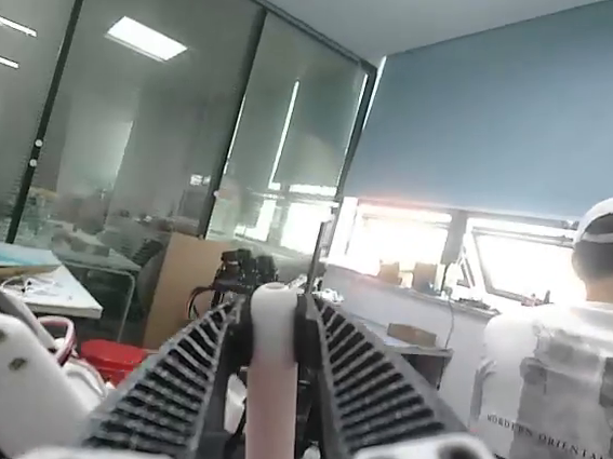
**Question:** The whitish pen at pixel column 272, row 375 or the spot at column 170, row 115, which one's closer?
**Answer:** The whitish pen at pixel column 272, row 375.

**Question:** Find the distance between the spot at column 281, row 235 and the camera.
**Answer:** Around 315 cm.

**Question:** Does the spot at column 156, row 97 or the spot at column 547, row 269 sit farther from the camera?
**Answer:** The spot at column 156, row 97.

**Question:** Under 100 cm from the camera, the spot at column 372, row 285?
**Answer:** No.

**Question:** Range to the spot at column 93, row 4?
**Answer:** Around 250 cm.

**Question:** How far does the camera sit from the spot at column 443, row 237?
**Answer:** Around 267 cm.

